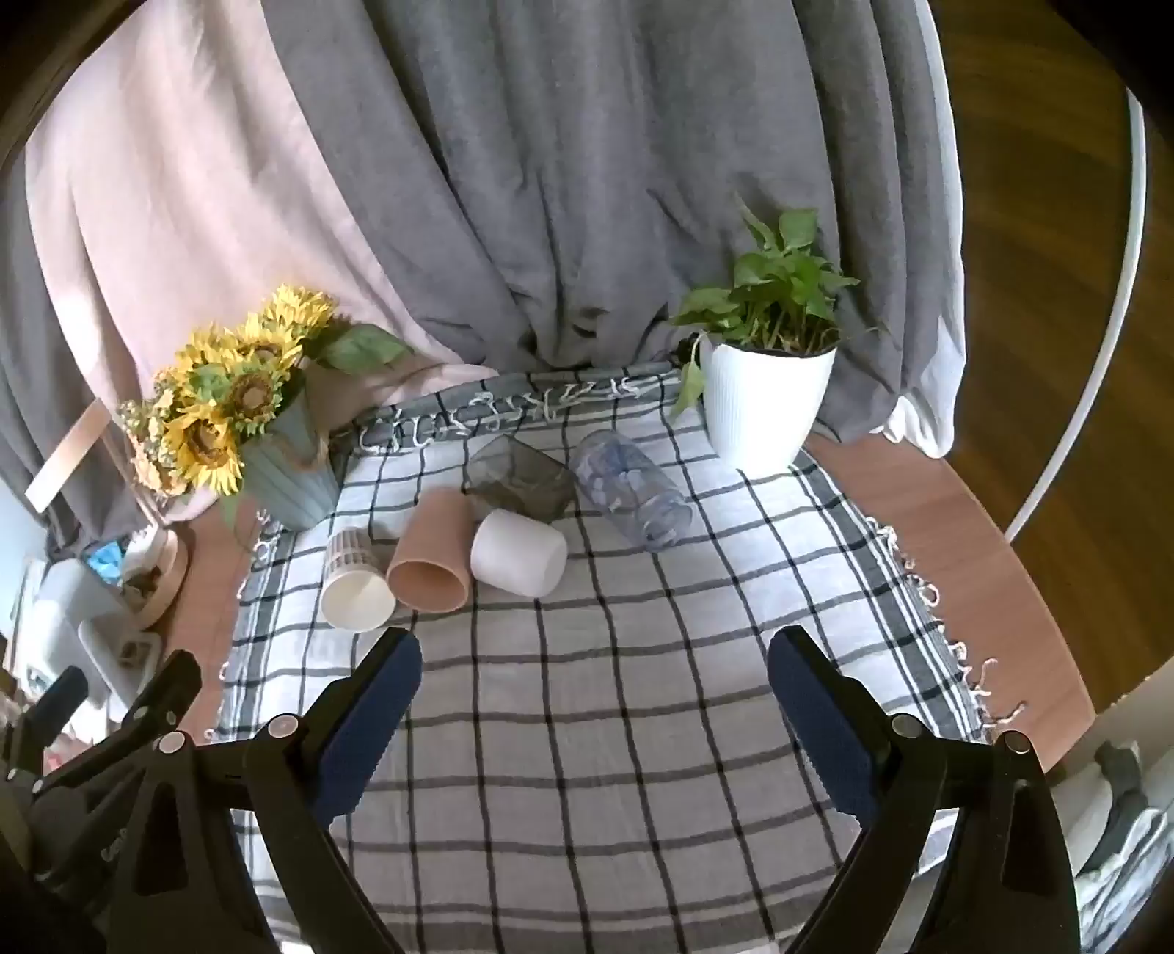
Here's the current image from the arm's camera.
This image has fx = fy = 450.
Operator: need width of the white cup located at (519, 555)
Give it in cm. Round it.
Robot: My estimate is 8 cm.
